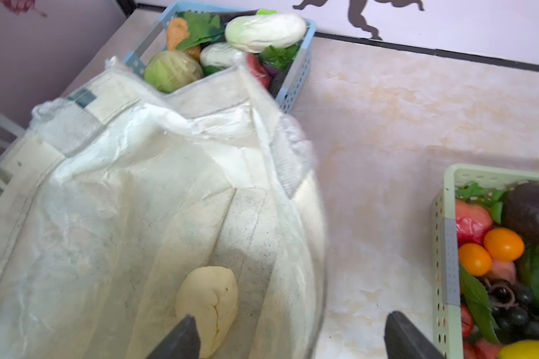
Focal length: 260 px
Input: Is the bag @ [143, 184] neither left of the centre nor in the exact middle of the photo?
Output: no
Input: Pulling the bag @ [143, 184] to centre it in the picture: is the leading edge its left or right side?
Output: right
